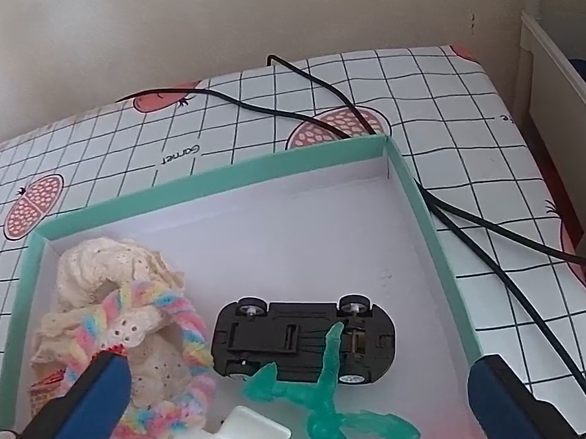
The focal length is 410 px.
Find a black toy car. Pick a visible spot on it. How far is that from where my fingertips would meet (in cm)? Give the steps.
Where the fingertips would meet: pixel (299, 347), depth ≈ 12.9 cm
Black toy car: pixel (256, 332), depth ≈ 16.3 cm
Forward = object depth - fingertip depth = 16.3 - 12.9 = 3.4 cm
Right of the fingertips ≈ -1.7 cm
Down from the fingertips ≈ 0.3 cm
Distance = √(forward² + right² + down²) = √(3.4² + (-1.7)² + 0.3²) = 3.8 cm
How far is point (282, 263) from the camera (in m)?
0.21
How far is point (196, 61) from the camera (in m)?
0.40
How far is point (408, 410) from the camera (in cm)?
15.6
